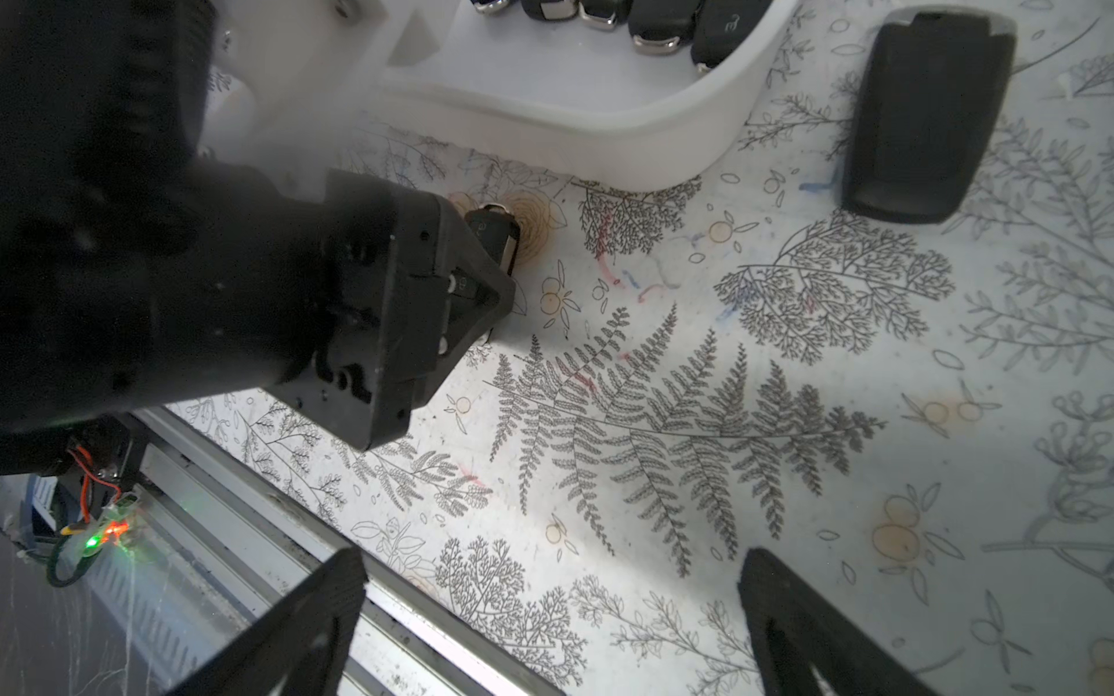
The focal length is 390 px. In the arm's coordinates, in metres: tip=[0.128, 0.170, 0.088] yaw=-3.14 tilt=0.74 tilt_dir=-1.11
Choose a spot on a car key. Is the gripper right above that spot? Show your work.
Car key: at (941, 56)
Spot straight below the gripper: (621, 509)
Error right in the image: about 0.117 m
Error up in the image: about 0.150 m
Image right, in the arm's axes = (cos(yaw), sin(yaw)) = (cos(-3.14), sin(-3.14)) = (-1.000, -0.002)
Image up, in the arm's axes = (-sin(yaw), cos(yaw)) = (0.002, -1.000)
Move = error right * image right + error up * image up = 0.117 * (-1.000, -0.002) + 0.150 * (0.002, -1.000) = (-0.117, -0.150) m
Target = tip + move = (0.128, 0.170) + (-0.117, -0.150) = (0.011, 0.020) m
Distance to move = sqrt((-0.117)^2 + (-0.150)^2) = 0.190 m
Lined up (within 0.02 m)? 0.190 >= 0.02, so no
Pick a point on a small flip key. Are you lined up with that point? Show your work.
Small flip key: at (663, 25)
Spot straight below the gripper: (621, 509)
Error right in the image: about 0.027 m
Error up in the image: about 0.193 m
Image right, in the arm's axes = (cos(yaw), sin(yaw)) = (cos(-3.14), sin(-3.14)) = (-1.000, -0.002)
Image up, in the arm's axes = (-sin(yaw), cos(yaw)) = (0.002, -1.000)
Move = error right * image right + error up * image up = 0.027 * (-1.000, -0.002) + 0.193 * (0.002, -1.000) = (-0.027, -0.193) m
Target = tip + move = (0.128, 0.170) + (-0.027, -0.193) = (0.101, -0.023) m
Distance to move = sqrt((-0.027)^2 + (-0.193)^2) = 0.195 m
Lined up (within 0.02 m)? 0.195 >= 0.02, so no
